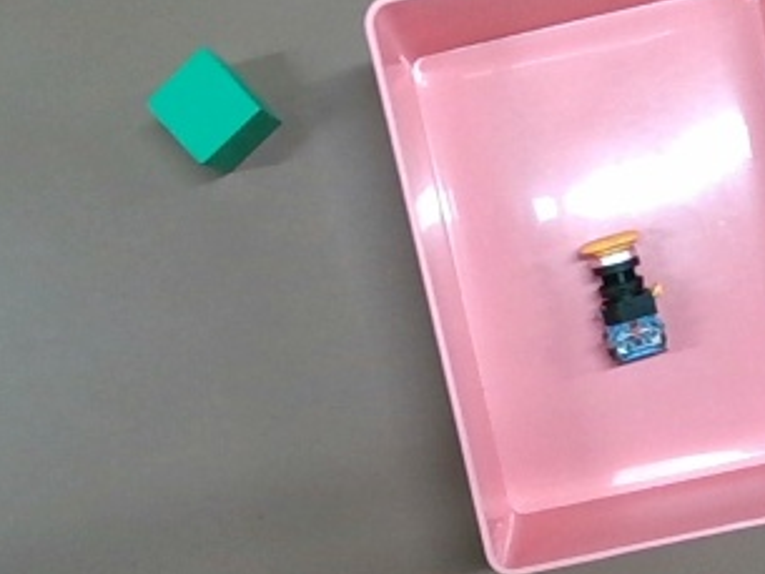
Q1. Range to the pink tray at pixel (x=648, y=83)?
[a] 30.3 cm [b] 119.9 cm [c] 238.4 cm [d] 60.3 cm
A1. d

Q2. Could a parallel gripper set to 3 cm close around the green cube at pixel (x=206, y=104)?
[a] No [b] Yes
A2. a

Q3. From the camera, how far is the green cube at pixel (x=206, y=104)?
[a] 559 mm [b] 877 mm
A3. a

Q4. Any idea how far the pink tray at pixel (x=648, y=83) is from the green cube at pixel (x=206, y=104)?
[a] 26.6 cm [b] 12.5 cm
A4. a

